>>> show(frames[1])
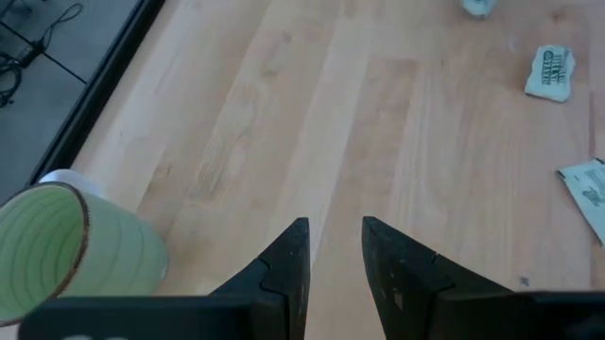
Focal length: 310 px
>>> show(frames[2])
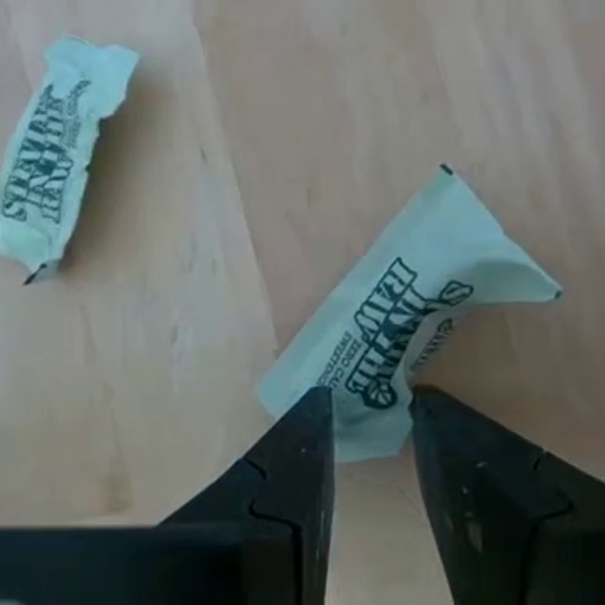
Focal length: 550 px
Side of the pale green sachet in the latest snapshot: left.
